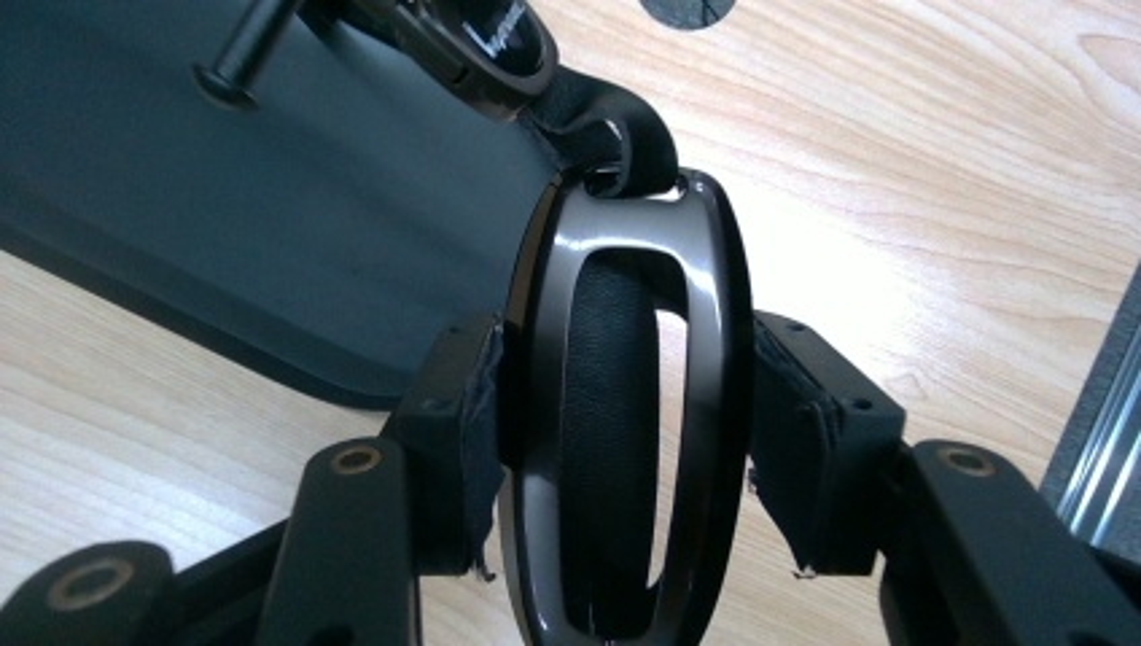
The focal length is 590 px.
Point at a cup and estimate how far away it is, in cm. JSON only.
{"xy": [633, 418], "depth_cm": 9.3}
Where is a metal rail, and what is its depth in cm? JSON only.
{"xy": [1104, 458], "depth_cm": 67.8}
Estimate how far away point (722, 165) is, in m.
0.266
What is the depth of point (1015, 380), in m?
0.272
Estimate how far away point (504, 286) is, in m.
0.263
